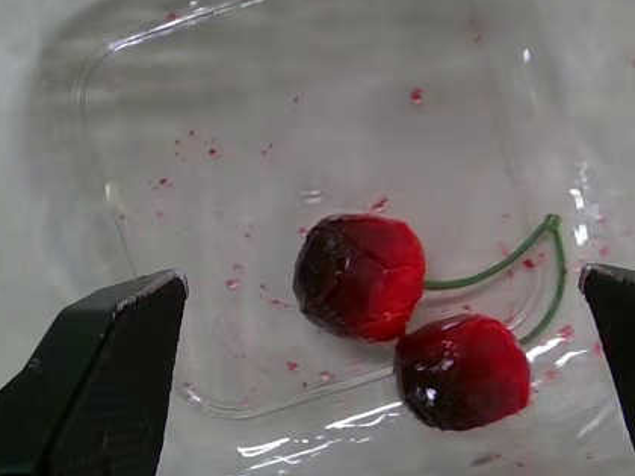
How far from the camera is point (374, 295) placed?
13.0 cm

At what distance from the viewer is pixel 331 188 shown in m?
0.152

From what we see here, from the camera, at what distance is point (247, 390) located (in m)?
0.158

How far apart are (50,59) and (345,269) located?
0.093 meters

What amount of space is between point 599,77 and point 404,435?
0.103 metres

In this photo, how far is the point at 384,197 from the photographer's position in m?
0.151

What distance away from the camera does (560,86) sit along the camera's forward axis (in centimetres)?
14.3

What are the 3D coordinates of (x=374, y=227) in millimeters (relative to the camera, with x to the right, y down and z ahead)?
(13, -3, 138)

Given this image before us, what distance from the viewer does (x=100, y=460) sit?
0.066 meters

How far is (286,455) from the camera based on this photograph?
0.520 feet

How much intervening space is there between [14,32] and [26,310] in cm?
7.2

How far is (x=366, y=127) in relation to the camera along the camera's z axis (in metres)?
0.150

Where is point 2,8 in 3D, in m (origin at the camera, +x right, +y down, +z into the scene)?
(-0.080, -0.058, 0.151)

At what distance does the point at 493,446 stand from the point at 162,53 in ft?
0.435
